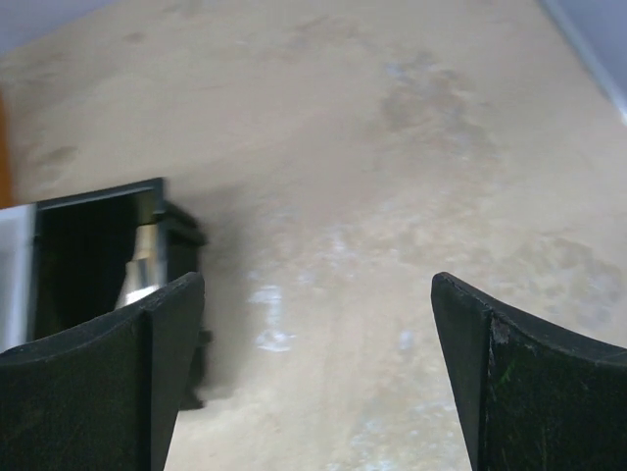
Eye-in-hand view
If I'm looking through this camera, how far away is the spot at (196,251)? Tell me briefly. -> From the lens, the spot at (196,251) is about 36.1 cm away.
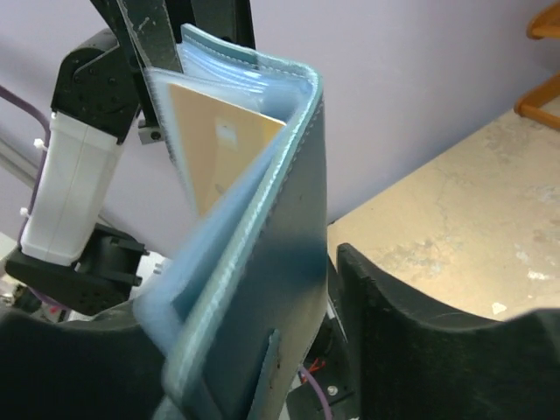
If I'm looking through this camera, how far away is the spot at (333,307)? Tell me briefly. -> From the lens, the spot at (333,307) is about 62.5 cm away.
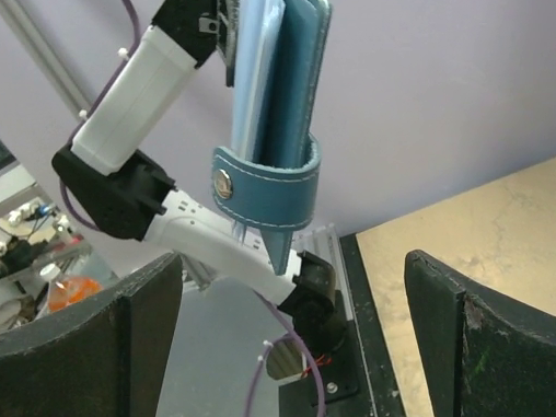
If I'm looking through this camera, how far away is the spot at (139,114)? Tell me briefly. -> From the lens, the spot at (139,114) is about 43.7 cm away.
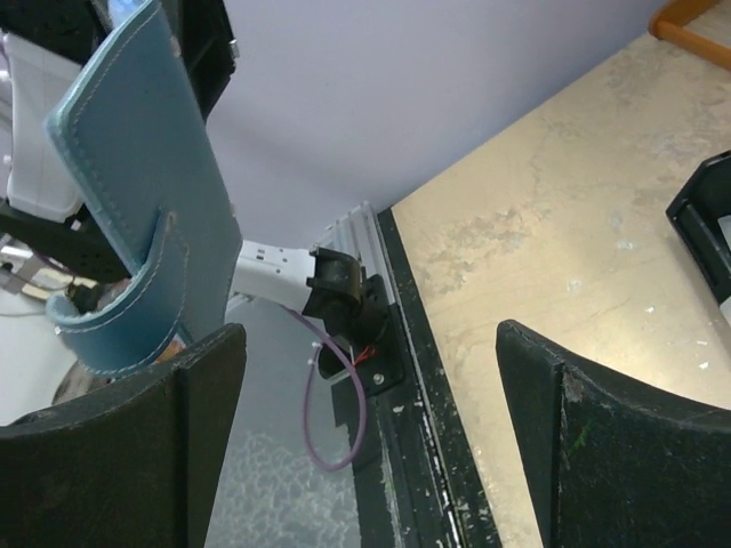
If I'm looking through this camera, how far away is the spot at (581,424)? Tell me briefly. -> From the lens, the spot at (581,424) is about 8.7 cm away.
